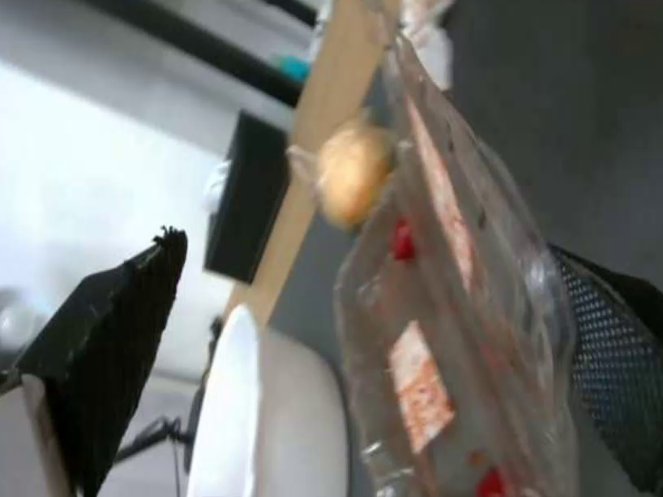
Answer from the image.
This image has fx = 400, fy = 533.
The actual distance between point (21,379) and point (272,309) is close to 53 cm.
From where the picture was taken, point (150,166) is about 73 cm away.
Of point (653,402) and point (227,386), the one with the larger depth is point (227,386).
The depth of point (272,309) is 60 cm.
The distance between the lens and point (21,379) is 7 cm.
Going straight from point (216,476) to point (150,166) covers 47 cm.
